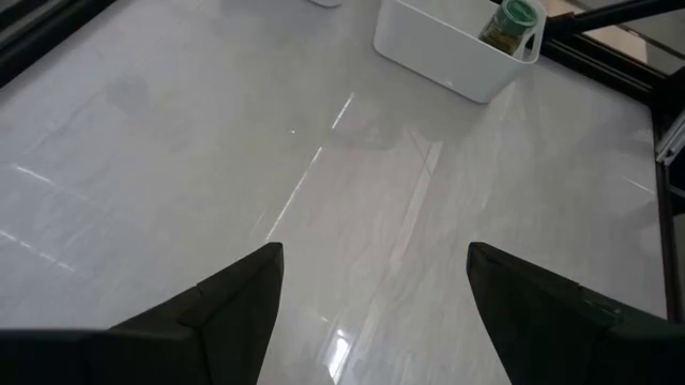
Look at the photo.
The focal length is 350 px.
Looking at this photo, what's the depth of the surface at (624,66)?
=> 0.545 m
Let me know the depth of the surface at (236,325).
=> 0.072 m
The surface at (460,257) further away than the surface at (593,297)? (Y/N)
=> Y
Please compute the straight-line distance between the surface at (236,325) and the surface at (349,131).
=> 0.338 m
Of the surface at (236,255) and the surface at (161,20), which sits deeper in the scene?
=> The surface at (161,20)
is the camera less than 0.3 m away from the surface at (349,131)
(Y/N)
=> N
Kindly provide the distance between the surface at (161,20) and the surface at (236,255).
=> 0.299 m
